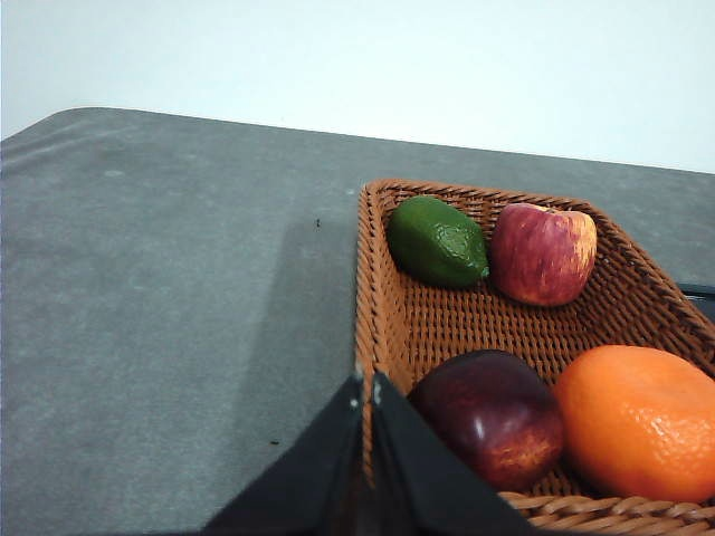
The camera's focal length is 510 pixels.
Quick check: how far is the spot at (425, 228) from the spot at (577, 518)? Use m.
Answer:
About 0.220 m.
What's the length of the vector from the spot at (687, 343) to the spot at (226, 516)? Use m.
Answer:
Approximately 0.286 m.
i need the depth for the spot at (687, 343)
Use m.
Answer:
I'd estimate 0.281 m.
Pick the nearer of the spot at (425, 228) and the spot at (577, 518).
Answer:
The spot at (577, 518) is closer to the camera.
please estimate depth for the spot at (226, 516)
Use m.
Answer:
About 0.071 m from the camera.
Which one is more in the foreground, the spot at (618, 347) or the spot at (682, 484)?
Answer:
The spot at (682, 484) is closer to the camera.
Can you tell how far the spot at (82, 57) is from the camera? Use m.
Answer:
Roughly 0.658 m from the viewpoint.
I'd like to know the distance between the spot at (618, 347) and the spot at (682, 484). Use m.
Answer:
Just about 0.067 m.
